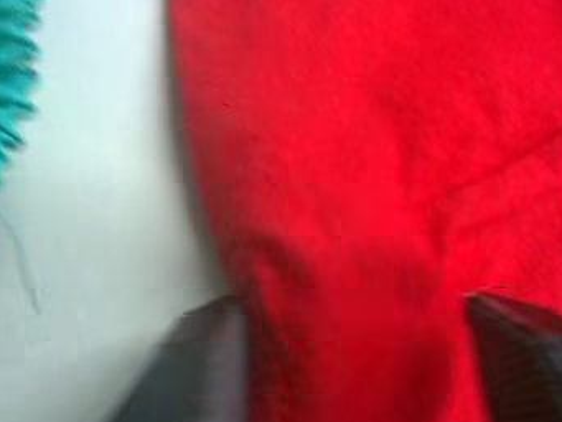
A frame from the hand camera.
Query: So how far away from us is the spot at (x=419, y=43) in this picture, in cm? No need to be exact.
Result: Close to 12 centimetres.
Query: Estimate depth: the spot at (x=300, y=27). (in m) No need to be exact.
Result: The spot at (x=300, y=27) sits about 0.11 metres away.
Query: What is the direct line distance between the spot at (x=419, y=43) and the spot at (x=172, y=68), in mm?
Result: Approximately 46 millimetres.
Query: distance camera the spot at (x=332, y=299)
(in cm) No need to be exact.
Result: The camera is 9 centimetres from the spot at (x=332, y=299).
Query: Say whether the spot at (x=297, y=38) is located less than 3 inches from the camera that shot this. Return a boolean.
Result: False
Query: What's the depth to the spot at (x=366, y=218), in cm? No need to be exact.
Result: Estimated at 10 centimetres.
